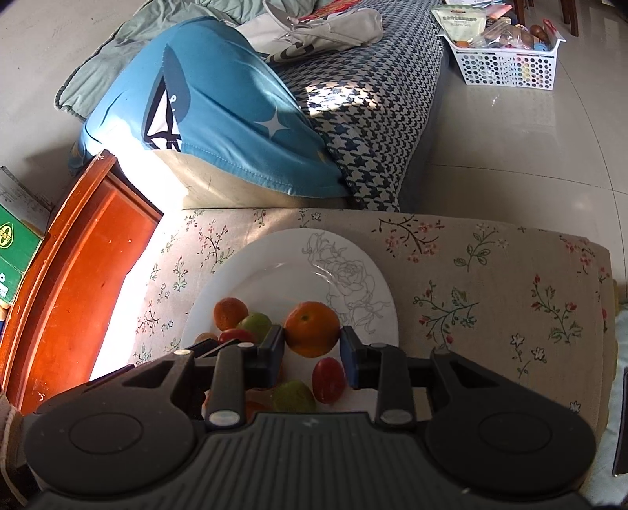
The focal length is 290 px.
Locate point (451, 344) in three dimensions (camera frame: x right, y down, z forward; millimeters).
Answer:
(93, 53, 171)

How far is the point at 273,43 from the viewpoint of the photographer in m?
0.391

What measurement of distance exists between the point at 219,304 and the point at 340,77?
34.2 centimetres

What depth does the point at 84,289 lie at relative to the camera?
356 millimetres

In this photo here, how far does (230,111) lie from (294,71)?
0.939ft

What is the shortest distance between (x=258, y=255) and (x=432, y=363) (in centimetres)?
21.3

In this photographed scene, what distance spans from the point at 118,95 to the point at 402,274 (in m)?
0.325

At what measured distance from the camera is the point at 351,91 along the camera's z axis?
0.346 m

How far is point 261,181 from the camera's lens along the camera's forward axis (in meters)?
0.265

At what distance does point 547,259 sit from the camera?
0.519ft

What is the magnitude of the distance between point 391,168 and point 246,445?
439 mm

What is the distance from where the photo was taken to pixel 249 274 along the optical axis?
0.888 feet

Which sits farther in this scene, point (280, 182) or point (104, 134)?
point (104, 134)

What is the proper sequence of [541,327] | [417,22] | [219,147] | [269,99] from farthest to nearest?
[417,22], [219,147], [269,99], [541,327]

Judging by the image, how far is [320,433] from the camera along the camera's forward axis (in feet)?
0.170

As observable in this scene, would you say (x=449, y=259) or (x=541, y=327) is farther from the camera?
(x=449, y=259)

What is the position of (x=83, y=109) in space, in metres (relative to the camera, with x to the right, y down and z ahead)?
(-0.498, -0.340, 0.431)

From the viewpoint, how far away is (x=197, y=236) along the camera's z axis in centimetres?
35.9

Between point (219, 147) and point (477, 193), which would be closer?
point (219, 147)

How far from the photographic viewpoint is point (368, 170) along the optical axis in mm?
330

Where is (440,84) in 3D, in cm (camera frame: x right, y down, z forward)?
(38.3, -52.4, 67.5)

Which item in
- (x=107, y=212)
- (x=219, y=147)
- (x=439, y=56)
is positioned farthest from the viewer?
(x=439, y=56)

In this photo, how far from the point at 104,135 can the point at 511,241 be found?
473 millimetres
